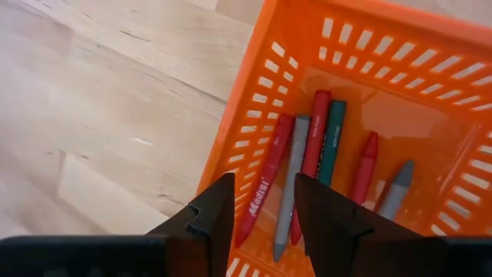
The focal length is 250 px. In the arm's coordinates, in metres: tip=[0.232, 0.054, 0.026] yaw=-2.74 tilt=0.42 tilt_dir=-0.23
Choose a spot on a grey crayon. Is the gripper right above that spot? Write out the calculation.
Grey crayon: at (303, 119)
Spot straight below the gripper: (284, 166)
Error right in the image ≈ 0.010 m
Error up in the image ≈ 0.026 m
Image right, in the arm's axes = (cos(yaw), sin(yaw)) = (cos(-2.74), sin(-2.74)) = (-0.920, -0.391)
Image up, in the arm's axes = (-sin(yaw), cos(yaw)) = (0.391, -0.920)
Move = error right × image right + error up × image up = 0.010 × (-0.920, -0.391) + 0.026 × (0.391, -0.920) = (0.001, -0.028) m
Target = tip + move = (0.232, 0.054) + (0.001, -0.028) = (0.233, 0.026) m
Length of the move = √(0.001² + (-0.028)²) = 0.028 m
Lined up (within 0.02 m)? 0.028 ≥ 0.02, so no
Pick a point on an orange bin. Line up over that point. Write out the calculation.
Orange bin: at (420, 46)
Spot straight below the gripper: (284, 166)
Error right in the image ≈ 0.051 m
Error up in the image ≈ 0.052 m
Image right, in the arm's axes = (cos(yaw), sin(yaw)) = (cos(-2.74), sin(-2.74)) = (-0.920, -0.391)
Image up, in the arm's axes = (-sin(yaw), cos(yaw)) = (0.391, -0.920)
Move = error right × image right + error up × image up = 0.051 × (-0.920, -0.391) + 0.052 × (0.391, -0.920) = (-0.027, -0.068) m
Target = tip + move = (0.232, 0.054) + (-0.027, -0.068) = (0.205, -0.014) m
Length of the move = √((-0.027)² + (-0.068)²) = 0.073 m
Lined up before moving (within 0.02 m)? 0.073 ≥ 0.02, so no
